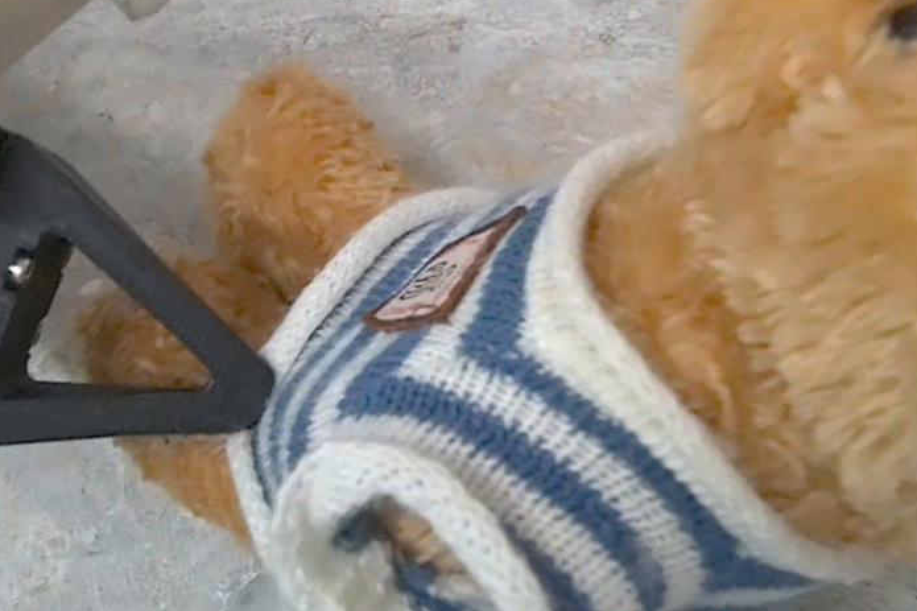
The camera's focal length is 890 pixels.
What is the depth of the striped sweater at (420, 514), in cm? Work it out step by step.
Physical size ≈ 6.4 cm
Edge pixels: (284, 584), (666, 388)
Size in pixels = sqrt((666 - 284)^2 + (584 - 388)^2) = 429 px
Depth = focal length * physical size / size in pixels = 890 * 6.4 / 429 = 13.3 cm
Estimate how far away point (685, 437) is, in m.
0.126
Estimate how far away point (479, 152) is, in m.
0.330
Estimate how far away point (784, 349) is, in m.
0.124
